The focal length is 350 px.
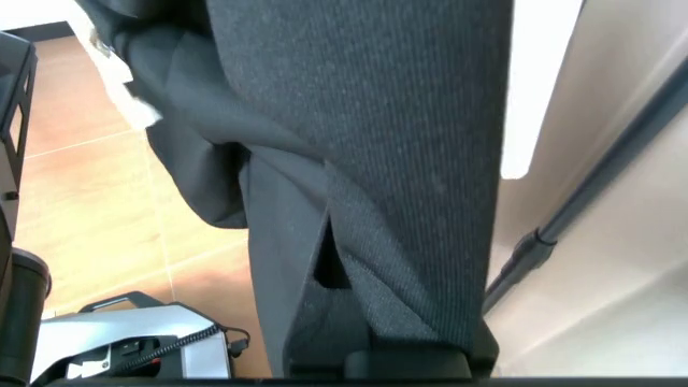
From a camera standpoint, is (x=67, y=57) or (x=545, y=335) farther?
(x=67, y=57)

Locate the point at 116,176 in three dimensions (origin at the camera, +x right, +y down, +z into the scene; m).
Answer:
(-0.956, -0.075, 1.467)

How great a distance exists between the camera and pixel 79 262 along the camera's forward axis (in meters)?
1.22

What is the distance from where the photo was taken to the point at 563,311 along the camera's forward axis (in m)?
0.73

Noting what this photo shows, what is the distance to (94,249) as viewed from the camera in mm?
1253

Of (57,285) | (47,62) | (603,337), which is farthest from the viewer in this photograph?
(47,62)

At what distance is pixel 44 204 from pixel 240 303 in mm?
923

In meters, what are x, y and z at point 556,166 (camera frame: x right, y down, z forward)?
(0.387, -0.051, 0.611)

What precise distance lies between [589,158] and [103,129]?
1.90m

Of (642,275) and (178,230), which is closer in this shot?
(642,275)

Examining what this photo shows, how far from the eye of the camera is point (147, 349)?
841 mm

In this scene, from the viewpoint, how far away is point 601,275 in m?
0.62

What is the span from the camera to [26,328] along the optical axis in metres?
0.38

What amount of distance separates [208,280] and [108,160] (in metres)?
0.79

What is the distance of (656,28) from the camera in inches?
16.41

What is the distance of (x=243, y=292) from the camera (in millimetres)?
1180

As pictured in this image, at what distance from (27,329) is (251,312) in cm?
80.0

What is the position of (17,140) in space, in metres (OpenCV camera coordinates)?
(-0.402, -0.068, 0.425)

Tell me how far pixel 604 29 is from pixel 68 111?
2129 millimetres

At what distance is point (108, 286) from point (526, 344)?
1.32m

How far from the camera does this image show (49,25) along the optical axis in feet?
6.65

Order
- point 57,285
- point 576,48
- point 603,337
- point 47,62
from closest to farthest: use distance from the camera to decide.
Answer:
point 576,48 → point 603,337 → point 57,285 → point 47,62

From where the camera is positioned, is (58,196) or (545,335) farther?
(58,196)
